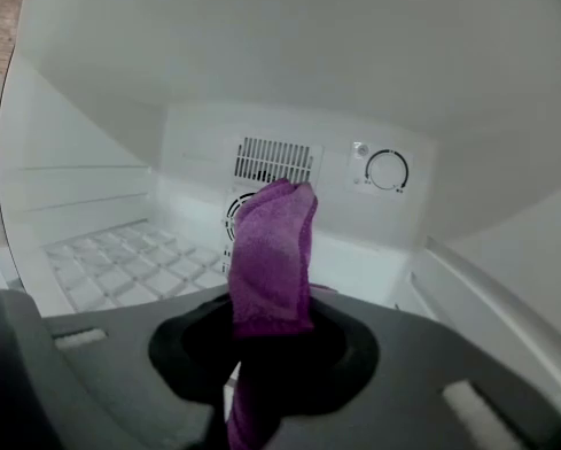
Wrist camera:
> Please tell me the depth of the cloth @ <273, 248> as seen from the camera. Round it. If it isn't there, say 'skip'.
4 inches.
